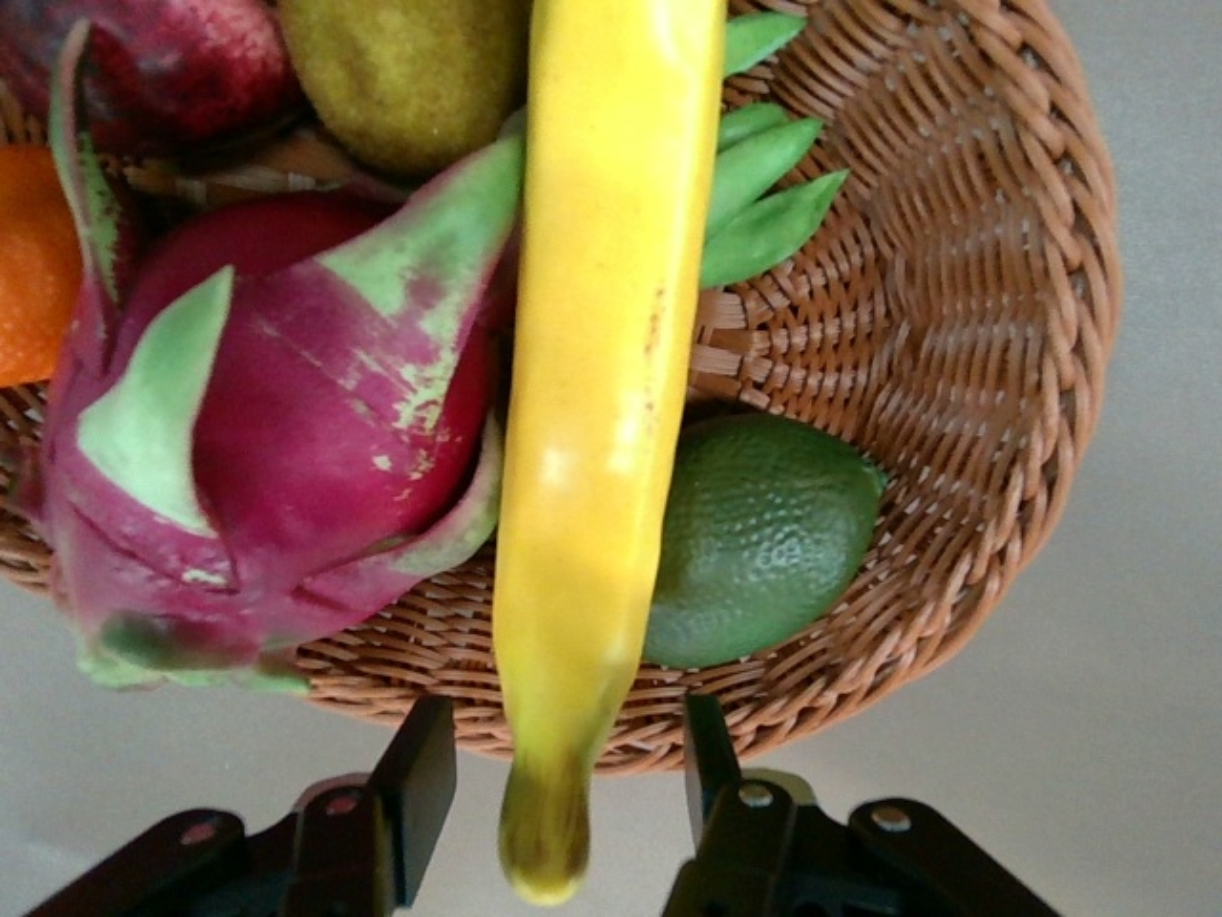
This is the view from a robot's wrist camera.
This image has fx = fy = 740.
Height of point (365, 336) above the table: 9.9cm
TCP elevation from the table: 10.8cm
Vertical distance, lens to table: 24.3cm
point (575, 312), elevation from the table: 9.2cm
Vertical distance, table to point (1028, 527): 7.3cm
